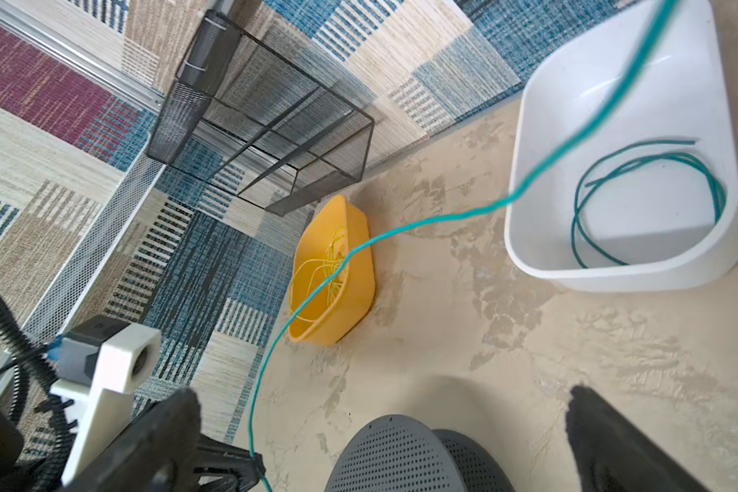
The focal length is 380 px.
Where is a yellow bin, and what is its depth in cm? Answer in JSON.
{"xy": [335, 310], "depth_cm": 53.9}
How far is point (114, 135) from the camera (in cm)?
80.0
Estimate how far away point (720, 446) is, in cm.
22.7
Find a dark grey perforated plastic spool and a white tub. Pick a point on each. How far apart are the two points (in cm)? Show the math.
Dark grey perforated plastic spool: pixel (394, 479), depth ≈ 31.5 cm
White tub: pixel (648, 217), depth ≈ 31.8 cm
Gap in the image plane ≈ 29.6 cm
Depth gap = 31.8 − 31.5 = 0.3 cm
Total distance = √(gap in the image plane² + depth gap²) = √(29.6² + 0.3²) = 29.6 cm
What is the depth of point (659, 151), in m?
0.33
